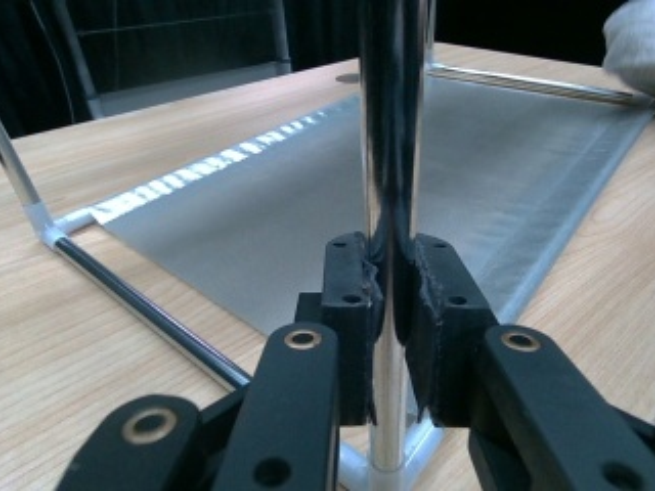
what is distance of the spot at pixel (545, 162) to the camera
Around 13.6 in.
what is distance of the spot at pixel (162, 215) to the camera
Around 12.1 in.
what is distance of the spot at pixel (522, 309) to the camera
Around 8.4 in.
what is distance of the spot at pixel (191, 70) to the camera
Around 71.6 in.
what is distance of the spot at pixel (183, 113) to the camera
Around 19.5 in.
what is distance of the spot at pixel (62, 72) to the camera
Around 60.1 in.
